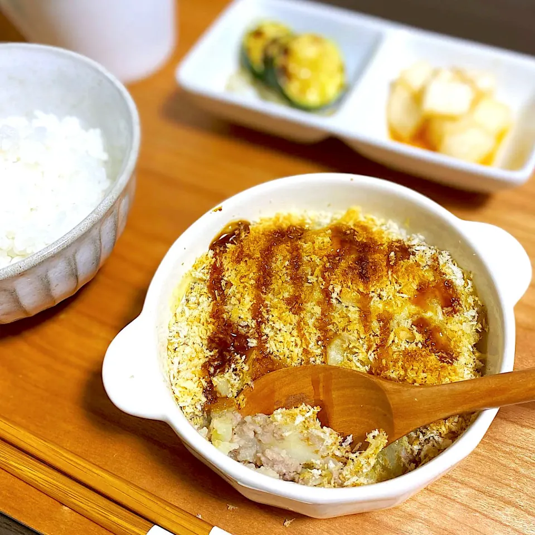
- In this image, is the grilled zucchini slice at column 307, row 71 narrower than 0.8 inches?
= no
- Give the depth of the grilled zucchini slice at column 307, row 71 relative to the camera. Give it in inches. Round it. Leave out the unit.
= 19
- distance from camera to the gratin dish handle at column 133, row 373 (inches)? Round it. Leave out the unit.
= 13
